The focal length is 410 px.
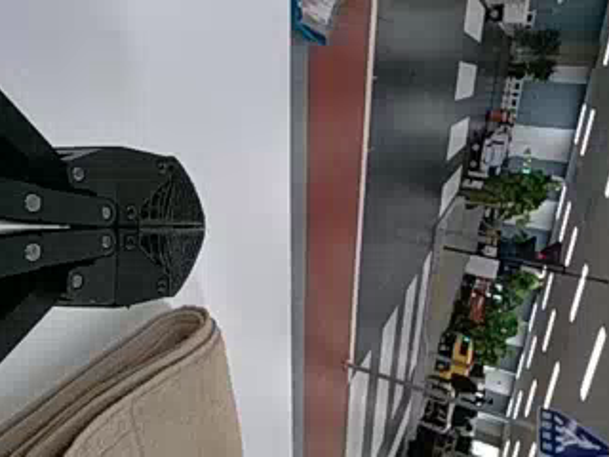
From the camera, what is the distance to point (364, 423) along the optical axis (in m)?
4.62

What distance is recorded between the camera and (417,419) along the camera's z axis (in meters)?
8.46

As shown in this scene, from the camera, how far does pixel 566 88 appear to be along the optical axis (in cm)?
1217.3

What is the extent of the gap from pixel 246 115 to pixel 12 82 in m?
0.20

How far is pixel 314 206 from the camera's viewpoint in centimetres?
243.4

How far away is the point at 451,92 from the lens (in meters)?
5.69

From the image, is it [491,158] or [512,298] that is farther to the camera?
[512,298]

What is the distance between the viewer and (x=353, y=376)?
3838 millimetres

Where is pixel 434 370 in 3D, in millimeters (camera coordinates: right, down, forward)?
(2875, 3124, 8844)

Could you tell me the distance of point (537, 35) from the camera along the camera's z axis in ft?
38.75

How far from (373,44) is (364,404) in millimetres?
3598

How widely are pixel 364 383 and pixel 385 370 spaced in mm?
884

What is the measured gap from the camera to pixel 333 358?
10.693ft

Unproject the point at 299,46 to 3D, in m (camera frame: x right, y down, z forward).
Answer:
(-0.019, -0.861, 1.953)

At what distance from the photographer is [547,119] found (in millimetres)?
12697

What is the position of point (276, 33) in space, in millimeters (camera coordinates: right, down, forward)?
(-27, -196, 415)

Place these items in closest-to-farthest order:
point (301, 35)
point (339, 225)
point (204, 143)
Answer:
point (204, 143)
point (301, 35)
point (339, 225)

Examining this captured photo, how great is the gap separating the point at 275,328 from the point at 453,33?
5656 millimetres

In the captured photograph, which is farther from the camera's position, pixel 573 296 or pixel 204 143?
pixel 573 296

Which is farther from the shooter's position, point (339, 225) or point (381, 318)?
point (381, 318)

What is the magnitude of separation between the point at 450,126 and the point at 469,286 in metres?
7.12

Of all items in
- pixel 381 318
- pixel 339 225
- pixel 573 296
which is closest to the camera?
pixel 339 225

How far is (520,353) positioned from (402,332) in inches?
365.88
